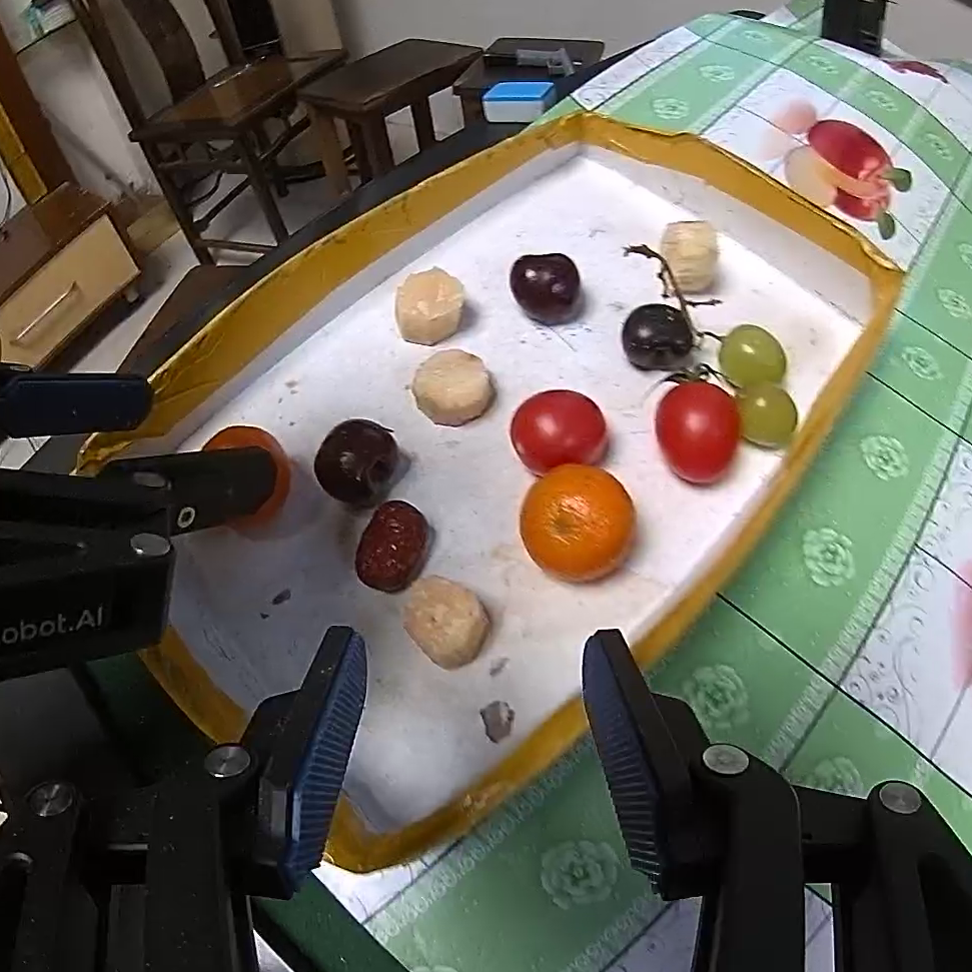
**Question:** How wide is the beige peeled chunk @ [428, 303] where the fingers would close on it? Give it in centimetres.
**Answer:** 2.7 centimetres

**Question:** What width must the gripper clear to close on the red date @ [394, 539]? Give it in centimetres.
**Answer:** 2.2 centimetres

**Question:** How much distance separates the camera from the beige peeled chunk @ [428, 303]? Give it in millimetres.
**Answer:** 238 millimetres

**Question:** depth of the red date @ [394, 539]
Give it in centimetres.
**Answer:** 19.5 centimetres

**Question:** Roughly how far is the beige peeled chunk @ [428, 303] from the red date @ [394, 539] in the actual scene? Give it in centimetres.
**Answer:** 9.9 centimetres

